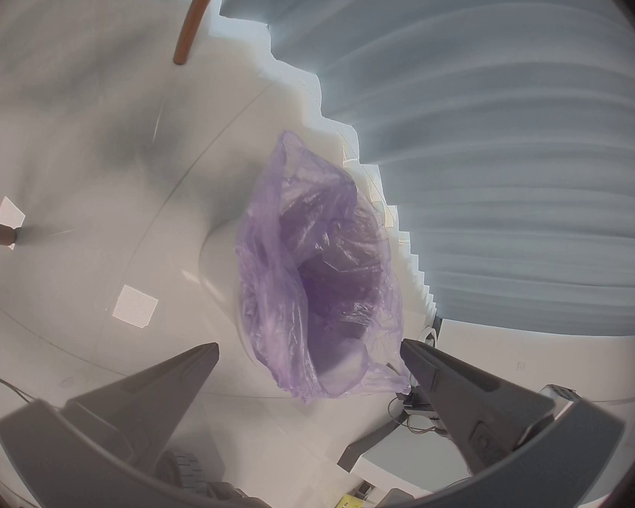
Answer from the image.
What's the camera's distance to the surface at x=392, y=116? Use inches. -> Somewhere near 18.6 in.
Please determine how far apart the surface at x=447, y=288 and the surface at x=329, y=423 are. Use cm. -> It comes to 106.8 cm.
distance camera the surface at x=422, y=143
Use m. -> The camera is 0.472 m from the surface at x=422, y=143.
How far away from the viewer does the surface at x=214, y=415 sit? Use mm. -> Somewhere near 320 mm.
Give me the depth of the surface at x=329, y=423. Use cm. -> I'd say 63.7 cm.
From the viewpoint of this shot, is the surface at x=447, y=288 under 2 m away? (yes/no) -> yes
